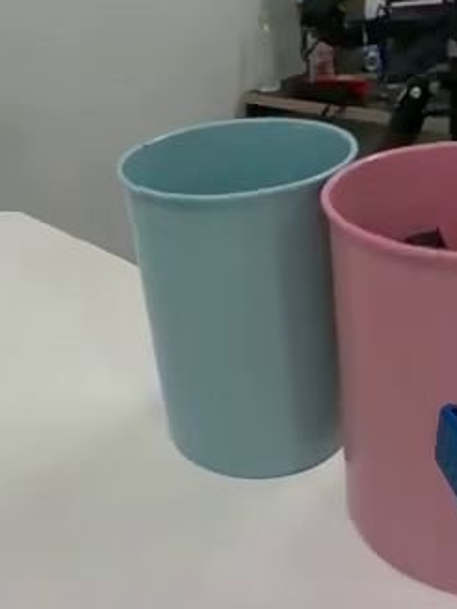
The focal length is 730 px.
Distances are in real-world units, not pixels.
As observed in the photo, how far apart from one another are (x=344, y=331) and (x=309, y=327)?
6.4 centimetres

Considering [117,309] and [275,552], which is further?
[117,309]

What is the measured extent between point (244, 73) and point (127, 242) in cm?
58.5

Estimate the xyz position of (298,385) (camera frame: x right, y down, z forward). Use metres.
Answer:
(0.046, 0.053, 0.508)

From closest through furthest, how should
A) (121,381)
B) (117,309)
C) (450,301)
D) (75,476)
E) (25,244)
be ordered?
1. (450,301)
2. (75,476)
3. (121,381)
4. (117,309)
5. (25,244)

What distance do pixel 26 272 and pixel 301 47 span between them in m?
1.484

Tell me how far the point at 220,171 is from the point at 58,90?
1.185 m

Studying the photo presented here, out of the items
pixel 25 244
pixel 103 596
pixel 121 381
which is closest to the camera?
pixel 103 596

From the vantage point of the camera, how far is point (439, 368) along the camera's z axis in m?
0.375

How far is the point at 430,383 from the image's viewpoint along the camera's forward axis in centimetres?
38.3

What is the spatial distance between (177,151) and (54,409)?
0.247 m

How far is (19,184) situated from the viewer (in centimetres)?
163.4

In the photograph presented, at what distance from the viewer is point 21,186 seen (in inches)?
64.54

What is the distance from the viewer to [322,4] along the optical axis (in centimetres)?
102.0

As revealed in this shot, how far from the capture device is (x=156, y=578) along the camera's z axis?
0.471 m

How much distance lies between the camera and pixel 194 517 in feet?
1.686

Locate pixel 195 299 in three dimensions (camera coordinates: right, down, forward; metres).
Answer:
(-0.021, -0.004, 0.471)

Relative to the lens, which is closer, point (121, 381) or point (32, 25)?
point (121, 381)

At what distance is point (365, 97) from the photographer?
1830 mm

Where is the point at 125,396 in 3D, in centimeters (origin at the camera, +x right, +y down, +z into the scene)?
(-9.0, 7.8, 63.8)

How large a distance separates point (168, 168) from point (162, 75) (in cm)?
135.8

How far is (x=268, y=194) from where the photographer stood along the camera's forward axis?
429 mm

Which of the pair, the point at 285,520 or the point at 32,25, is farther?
the point at 32,25
